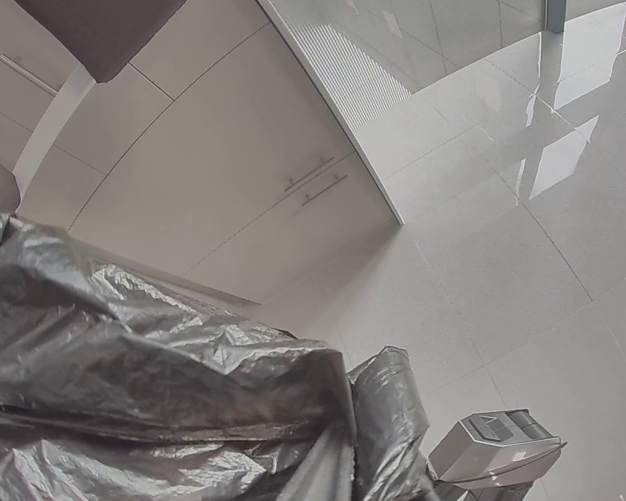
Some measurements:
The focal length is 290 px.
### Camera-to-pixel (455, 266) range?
89.3 cm

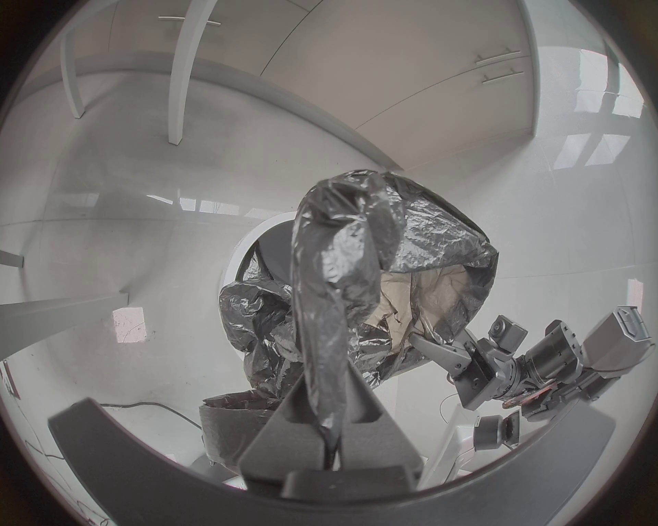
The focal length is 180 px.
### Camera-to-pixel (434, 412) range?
74.1 cm

